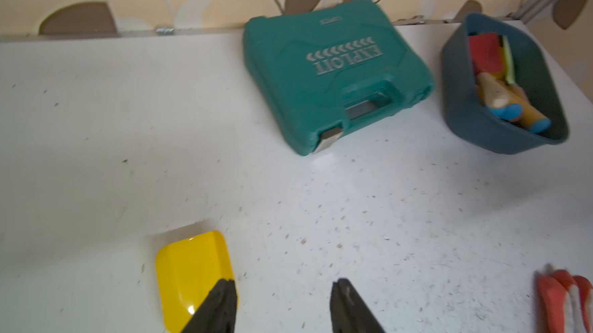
Prompt: you're the gripper. is the storage box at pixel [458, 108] less than 0.27 m from your fingertips?
a. Yes
b. No
Response: b. No

